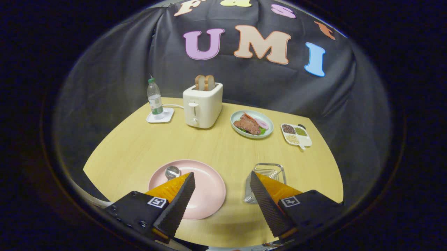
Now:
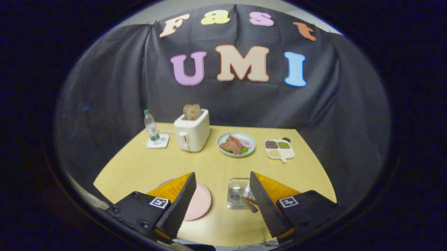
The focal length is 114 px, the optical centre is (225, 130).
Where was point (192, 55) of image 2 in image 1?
[208, 32]
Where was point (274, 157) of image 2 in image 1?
[292, 143]
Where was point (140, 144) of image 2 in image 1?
[140, 120]
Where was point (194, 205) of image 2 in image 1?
[202, 196]
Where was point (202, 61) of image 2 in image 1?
[218, 37]
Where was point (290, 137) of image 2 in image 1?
[304, 125]
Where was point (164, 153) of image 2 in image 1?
[167, 129]
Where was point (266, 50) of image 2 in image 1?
[288, 36]
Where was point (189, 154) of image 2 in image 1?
[197, 132]
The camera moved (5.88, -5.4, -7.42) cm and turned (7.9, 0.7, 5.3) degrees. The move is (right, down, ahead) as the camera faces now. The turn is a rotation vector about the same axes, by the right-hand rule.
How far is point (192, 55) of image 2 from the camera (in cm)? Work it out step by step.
In image 1: (208, 32)
Lens distortion: too large to triangulate
Depth by eye ≈ 61.7 cm
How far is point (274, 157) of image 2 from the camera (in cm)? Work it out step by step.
In image 1: (292, 143)
Lens distortion: too large to triangulate
Depth by eye ≈ 50.2 cm
